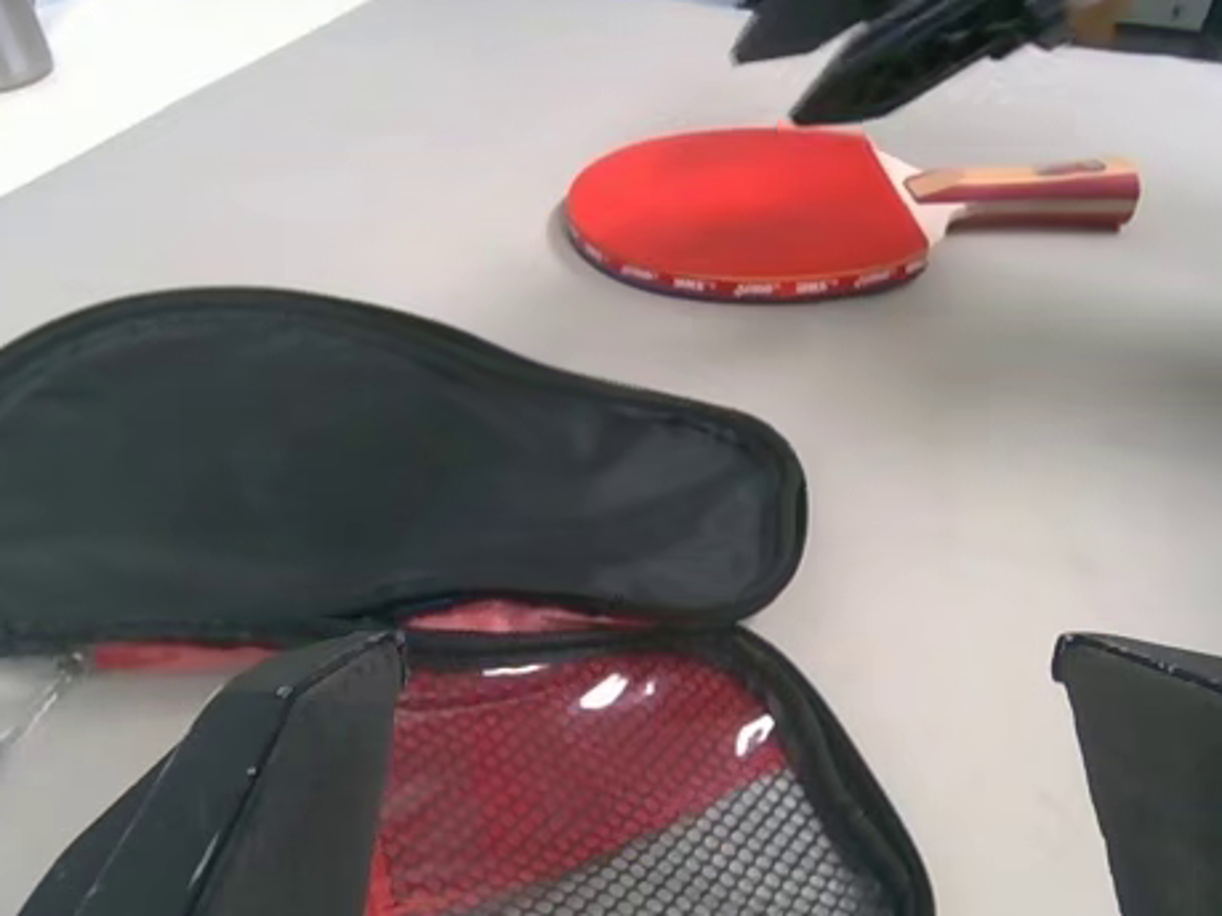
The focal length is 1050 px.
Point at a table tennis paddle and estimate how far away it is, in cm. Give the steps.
Pixel: (722, 214)
Edge pixels: (565, 214), (1132, 214)
Size in the image = 1132 - 565 = 567 px
True size ≈ 24.5 cm
Depth = focal length * true size / size in the image = 1050 * 24.5 / 567 = 45.4 cm
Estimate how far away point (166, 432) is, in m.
0.329
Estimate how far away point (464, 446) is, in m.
0.331
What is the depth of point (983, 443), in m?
0.353
